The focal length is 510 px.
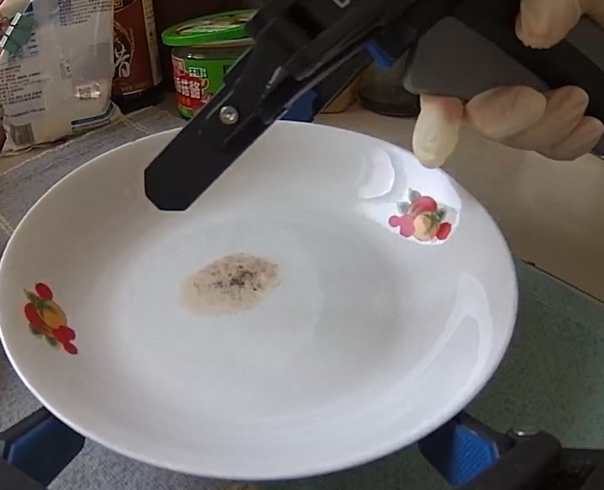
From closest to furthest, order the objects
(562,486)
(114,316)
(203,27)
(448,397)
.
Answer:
(562,486)
(448,397)
(114,316)
(203,27)

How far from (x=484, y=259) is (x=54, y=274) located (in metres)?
0.151

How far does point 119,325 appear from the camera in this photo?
0.174 metres

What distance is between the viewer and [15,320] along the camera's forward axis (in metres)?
0.137

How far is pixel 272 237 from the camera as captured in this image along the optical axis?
0.216 m

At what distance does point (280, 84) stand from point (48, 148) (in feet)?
1.099

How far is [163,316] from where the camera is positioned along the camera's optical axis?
0.596ft

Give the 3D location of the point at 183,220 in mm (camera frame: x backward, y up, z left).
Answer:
(-220, 11, 51)

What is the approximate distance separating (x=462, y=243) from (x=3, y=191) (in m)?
0.318

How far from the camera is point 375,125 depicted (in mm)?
411

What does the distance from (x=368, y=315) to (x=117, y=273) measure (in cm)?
9.8

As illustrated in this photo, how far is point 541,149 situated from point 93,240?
18.3 cm

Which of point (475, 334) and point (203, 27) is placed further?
point (203, 27)

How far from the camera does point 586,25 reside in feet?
0.535

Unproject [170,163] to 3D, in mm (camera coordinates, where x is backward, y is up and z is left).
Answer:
(-145, 24, 38)

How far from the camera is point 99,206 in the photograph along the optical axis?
199 mm

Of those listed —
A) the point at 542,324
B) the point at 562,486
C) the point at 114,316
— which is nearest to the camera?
the point at 562,486

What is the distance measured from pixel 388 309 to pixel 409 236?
0.114 ft

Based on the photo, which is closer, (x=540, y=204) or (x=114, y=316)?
(x=114, y=316)

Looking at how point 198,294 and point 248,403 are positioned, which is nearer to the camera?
point 248,403

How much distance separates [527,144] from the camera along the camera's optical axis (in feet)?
0.611

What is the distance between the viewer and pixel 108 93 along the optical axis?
396 mm

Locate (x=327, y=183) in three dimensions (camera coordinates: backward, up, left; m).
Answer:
(-0.226, 0.027, -0.012)
